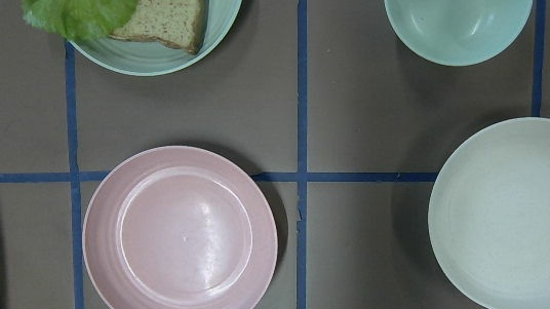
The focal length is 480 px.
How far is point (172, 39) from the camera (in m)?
0.47
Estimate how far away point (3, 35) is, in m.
0.50
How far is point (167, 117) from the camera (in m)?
0.51
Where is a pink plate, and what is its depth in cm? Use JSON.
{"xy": [180, 241], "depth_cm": 51.5}
